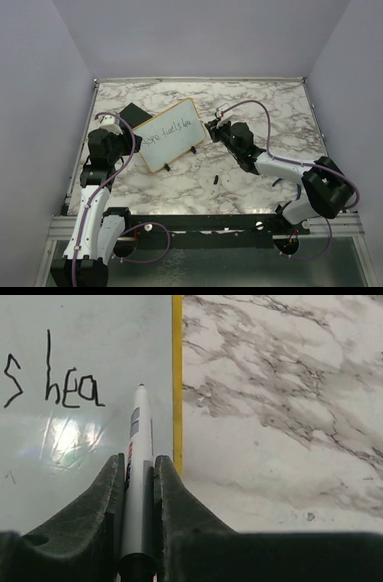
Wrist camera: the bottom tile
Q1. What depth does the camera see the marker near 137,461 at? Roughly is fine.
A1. Depth: 6 inches.

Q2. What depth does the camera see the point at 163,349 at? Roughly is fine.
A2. Depth: 9 inches.

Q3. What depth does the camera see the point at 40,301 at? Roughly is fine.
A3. Depth: 8 inches.

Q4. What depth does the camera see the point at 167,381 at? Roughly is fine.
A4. Depth: 9 inches.

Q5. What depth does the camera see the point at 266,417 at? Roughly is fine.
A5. Depth: 14 inches.

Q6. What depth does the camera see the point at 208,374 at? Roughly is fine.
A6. Depth: 15 inches.

